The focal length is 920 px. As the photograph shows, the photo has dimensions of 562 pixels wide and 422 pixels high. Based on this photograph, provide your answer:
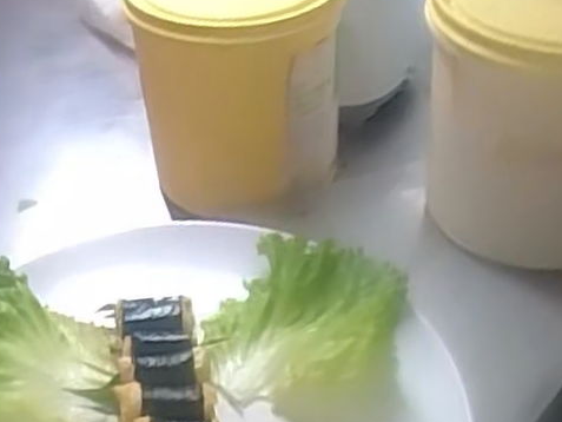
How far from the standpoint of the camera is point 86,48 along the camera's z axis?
1032 millimetres

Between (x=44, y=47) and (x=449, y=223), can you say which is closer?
(x=449, y=223)

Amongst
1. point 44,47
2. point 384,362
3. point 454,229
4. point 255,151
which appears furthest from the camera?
point 44,47

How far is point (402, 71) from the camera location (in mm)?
886

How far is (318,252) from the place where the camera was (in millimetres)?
635

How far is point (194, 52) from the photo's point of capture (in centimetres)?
67.1

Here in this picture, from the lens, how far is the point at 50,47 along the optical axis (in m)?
1.092

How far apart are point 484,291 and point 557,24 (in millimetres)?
191

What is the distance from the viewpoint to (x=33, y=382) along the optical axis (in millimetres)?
565

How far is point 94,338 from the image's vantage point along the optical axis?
23.57 inches

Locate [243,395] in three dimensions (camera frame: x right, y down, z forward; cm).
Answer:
(-2.4, 11.6, 57.7)

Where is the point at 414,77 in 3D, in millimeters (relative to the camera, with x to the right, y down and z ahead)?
(130, -131, 906)

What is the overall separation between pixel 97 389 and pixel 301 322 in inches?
5.50

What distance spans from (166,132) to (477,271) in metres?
0.276

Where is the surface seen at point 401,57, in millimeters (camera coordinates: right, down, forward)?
(114, -146, 877)

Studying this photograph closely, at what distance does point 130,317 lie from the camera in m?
0.611

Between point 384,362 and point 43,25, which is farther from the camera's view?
point 43,25

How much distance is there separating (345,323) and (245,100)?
0.228 metres

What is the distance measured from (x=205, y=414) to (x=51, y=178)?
0.354 metres

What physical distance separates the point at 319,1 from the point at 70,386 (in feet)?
1.069

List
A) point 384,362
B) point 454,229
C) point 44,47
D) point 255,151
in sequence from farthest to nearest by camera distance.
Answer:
point 44,47 > point 255,151 > point 454,229 > point 384,362

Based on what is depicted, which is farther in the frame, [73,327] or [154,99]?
[154,99]

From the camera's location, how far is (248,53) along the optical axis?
673mm
